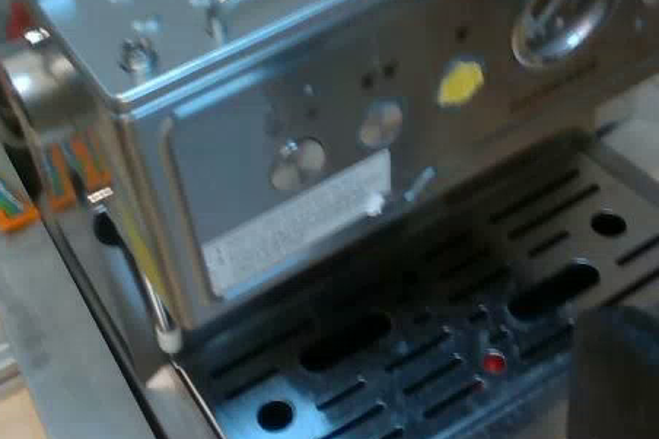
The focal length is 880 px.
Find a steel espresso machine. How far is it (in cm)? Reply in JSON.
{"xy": [330, 41], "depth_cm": 24.1}
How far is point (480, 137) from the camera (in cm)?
30.0
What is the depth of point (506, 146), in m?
0.311
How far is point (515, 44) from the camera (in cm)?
28.0
